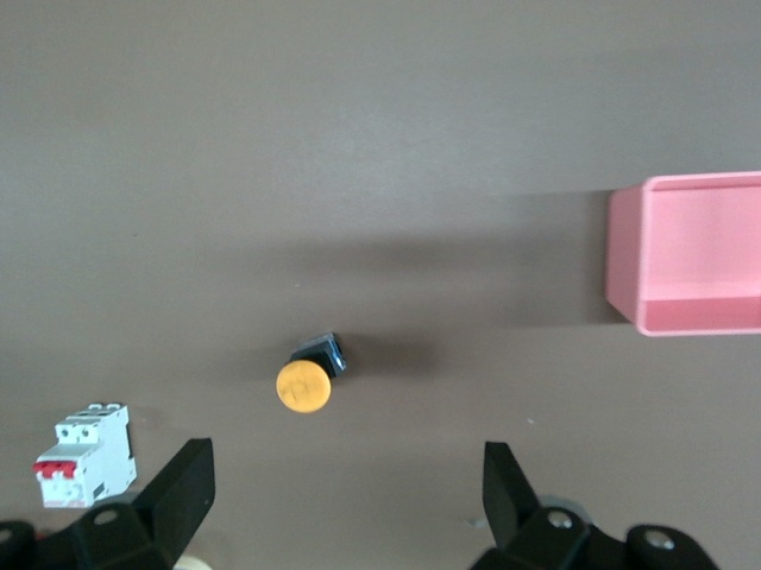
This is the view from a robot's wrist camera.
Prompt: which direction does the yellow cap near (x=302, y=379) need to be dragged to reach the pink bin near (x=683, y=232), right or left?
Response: right

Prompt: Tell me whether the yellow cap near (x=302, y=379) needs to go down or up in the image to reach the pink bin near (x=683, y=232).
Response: up

